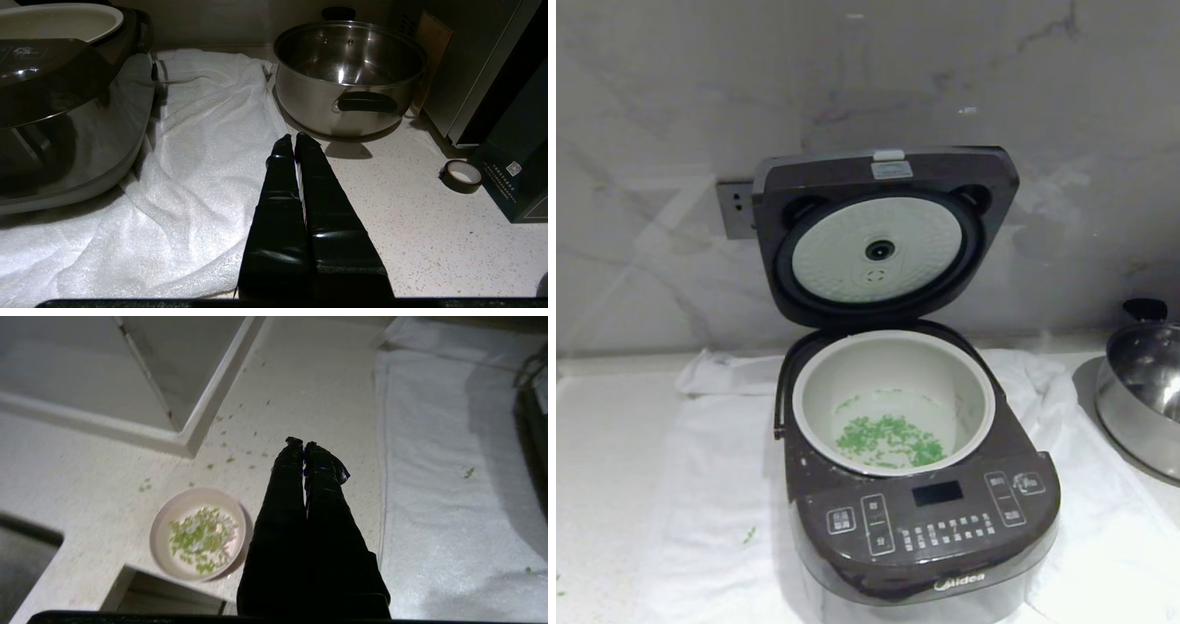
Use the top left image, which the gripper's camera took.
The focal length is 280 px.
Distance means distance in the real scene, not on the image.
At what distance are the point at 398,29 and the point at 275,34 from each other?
26.6cm

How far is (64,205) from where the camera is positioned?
0.350 m

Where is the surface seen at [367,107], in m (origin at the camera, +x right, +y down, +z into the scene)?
(0.115, -0.061, 0.338)

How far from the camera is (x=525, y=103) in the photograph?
33.9 cm

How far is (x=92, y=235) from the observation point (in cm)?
32.7

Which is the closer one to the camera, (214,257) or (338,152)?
(214,257)

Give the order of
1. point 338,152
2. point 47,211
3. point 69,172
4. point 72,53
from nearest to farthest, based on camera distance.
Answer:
point 72,53
point 69,172
point 47,211
point 338,152

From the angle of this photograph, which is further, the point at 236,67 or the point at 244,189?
the point at 236,67

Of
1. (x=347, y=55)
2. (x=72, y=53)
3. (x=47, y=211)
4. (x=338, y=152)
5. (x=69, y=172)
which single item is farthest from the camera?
(x=347, y=55)

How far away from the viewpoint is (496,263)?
0.323 meters

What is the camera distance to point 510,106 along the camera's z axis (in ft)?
1.174

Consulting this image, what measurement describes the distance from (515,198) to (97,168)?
1.707ft

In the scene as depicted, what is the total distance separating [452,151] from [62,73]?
1.717ft

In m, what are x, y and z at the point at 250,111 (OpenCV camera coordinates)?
(-0.045, -0.084, 0.505)

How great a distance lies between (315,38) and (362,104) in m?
0.263

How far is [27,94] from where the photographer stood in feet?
0.766

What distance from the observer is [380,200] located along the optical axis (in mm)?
376

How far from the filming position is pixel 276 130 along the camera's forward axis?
468mm

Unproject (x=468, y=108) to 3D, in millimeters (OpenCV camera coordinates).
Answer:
(274, -68, 385)

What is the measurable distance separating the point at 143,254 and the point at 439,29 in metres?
0.532

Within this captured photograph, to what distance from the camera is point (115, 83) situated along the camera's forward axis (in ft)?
0.981

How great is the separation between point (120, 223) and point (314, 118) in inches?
12.04

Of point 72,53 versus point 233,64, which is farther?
point 233,64
